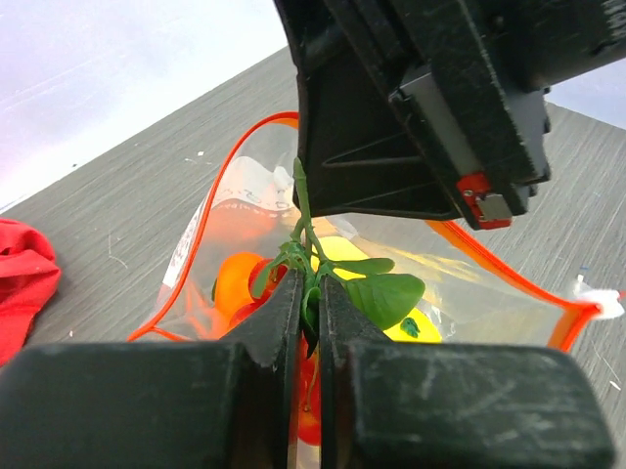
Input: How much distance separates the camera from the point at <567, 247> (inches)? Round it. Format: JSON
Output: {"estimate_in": 16}
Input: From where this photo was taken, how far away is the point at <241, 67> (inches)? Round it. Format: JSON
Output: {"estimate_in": 25}
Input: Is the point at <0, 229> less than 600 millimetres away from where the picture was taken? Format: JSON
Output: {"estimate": true}
